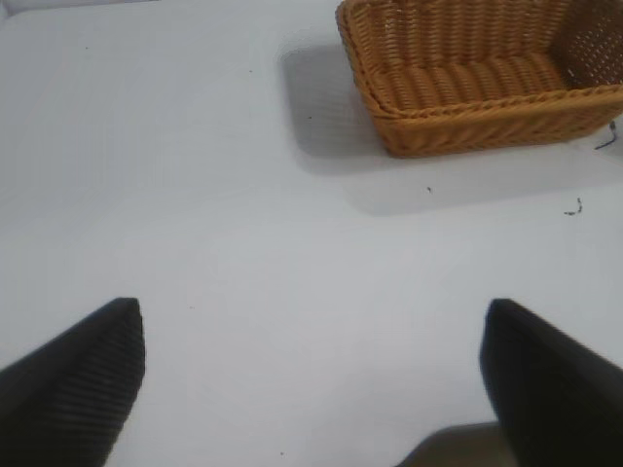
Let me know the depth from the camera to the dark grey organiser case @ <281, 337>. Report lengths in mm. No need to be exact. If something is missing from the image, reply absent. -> absent
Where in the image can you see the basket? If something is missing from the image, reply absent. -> <467, 88>
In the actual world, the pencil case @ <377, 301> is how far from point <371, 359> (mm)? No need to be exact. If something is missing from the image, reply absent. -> absent
